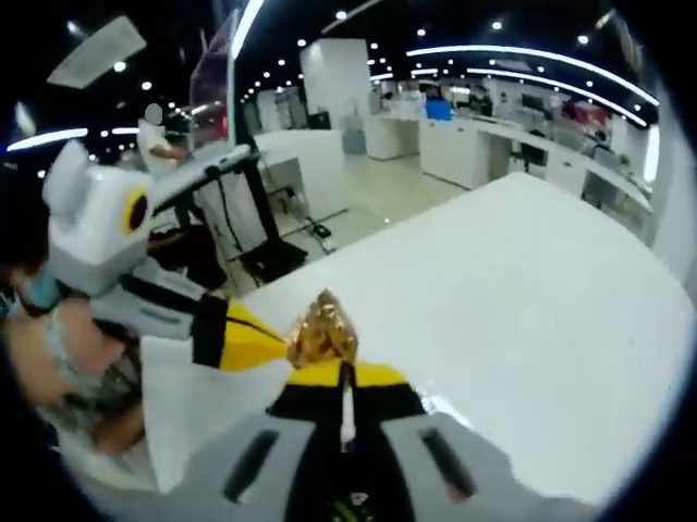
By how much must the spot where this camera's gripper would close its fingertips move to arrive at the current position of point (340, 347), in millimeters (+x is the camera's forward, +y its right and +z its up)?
(4, -16, 2)

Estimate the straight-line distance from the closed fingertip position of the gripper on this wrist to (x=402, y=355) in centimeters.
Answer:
10.6

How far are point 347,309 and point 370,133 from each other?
10.997 ft

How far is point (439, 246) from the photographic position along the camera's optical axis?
0.345 m

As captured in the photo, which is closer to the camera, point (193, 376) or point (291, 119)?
point (193, 376)

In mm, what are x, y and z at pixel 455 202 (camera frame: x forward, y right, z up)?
(460, 239, 128)

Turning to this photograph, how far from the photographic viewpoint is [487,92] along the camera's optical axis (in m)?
3.082

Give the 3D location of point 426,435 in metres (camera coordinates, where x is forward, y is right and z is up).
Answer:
(0.047, 0.022, -0.050)

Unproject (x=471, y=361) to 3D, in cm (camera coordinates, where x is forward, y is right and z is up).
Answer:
(19.3, 12.5, -10.5)

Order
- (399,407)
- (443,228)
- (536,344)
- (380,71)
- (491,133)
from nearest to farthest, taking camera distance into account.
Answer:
(399,407)
(536,344)
(443,228)
(491,133)
(380,71)

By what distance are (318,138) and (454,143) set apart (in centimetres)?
146.3

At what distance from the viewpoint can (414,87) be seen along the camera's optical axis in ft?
10.534

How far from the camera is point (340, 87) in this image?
2894 mm

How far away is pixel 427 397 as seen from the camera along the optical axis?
17.1 centimetres

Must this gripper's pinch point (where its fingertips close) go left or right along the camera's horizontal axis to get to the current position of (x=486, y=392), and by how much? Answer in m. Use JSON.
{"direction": "right", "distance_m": 0.121}

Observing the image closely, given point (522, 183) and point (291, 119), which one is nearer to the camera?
point (522, 183)

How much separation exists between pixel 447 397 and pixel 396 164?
10.861ft

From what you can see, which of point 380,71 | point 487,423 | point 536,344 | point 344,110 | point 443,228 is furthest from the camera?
point 380,71

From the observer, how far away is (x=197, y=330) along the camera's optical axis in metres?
0.102

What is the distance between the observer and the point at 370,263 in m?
0.333

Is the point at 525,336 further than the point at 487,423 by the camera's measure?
Yes

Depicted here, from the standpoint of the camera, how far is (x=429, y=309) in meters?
0.255

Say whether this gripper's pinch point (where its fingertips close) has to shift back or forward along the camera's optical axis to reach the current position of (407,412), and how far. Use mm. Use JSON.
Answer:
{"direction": "back", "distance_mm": 67}

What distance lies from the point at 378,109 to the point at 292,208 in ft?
7.755

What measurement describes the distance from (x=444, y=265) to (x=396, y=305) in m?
0.102

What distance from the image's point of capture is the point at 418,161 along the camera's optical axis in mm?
3109

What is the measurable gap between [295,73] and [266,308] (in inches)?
189.72
